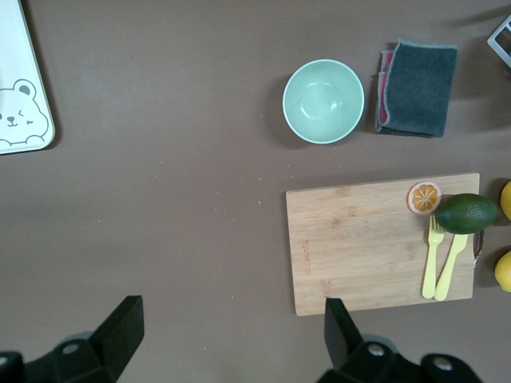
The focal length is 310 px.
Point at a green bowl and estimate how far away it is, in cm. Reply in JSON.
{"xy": [323, 93], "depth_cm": 48.3}
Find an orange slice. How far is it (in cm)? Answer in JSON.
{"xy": [425, 195], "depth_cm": 51.8}
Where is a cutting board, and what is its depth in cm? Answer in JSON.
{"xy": [359, 243], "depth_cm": 54.0}
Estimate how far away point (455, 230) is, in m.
0.487
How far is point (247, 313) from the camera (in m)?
0.586
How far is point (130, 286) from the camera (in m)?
0.573
